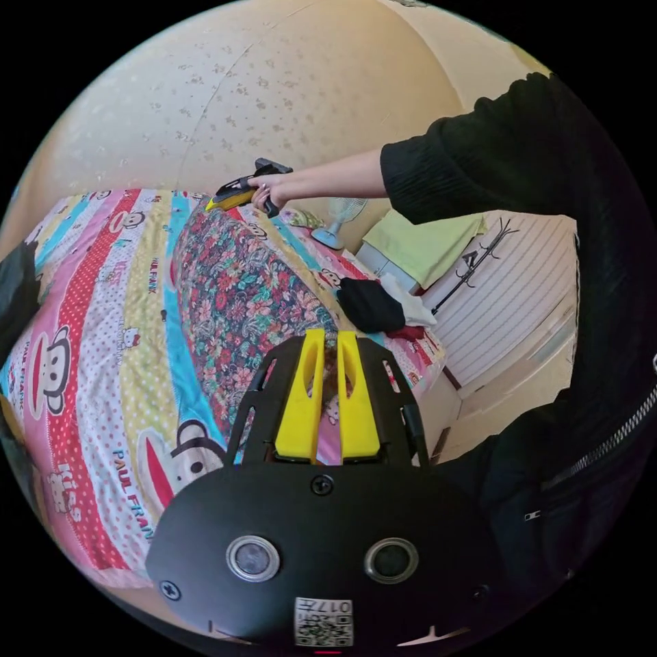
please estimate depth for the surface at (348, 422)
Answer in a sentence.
The range from the camera to the surface at (348, 422) is 2.8 in.
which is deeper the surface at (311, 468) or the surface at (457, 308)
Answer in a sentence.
For the surface at (311, 468) versus the surface at (457, 308), the deeper object is the surface at (457, 308).
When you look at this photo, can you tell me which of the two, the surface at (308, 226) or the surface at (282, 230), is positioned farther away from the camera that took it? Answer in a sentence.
Of the surface at (308, 226) and the surface at (282, 230), the one farther from the camera is the surface at (308, 226).
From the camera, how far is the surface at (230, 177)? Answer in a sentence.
Relative to the camera, the surface at (230, 177) sits at a depth of 36.9 in.
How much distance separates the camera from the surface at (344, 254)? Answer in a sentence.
The distance between the camera and the surface at (344, 254) comes out to 52.9 in.
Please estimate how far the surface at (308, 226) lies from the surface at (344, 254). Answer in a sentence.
Taking depth into account, the surface at (308, 226) and the surface at (344, 254) are 14.6 in apart.
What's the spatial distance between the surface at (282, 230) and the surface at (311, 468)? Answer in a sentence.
distance from the surface at (282, 230) to the surface at (311, 468) is roughly 51.6 in
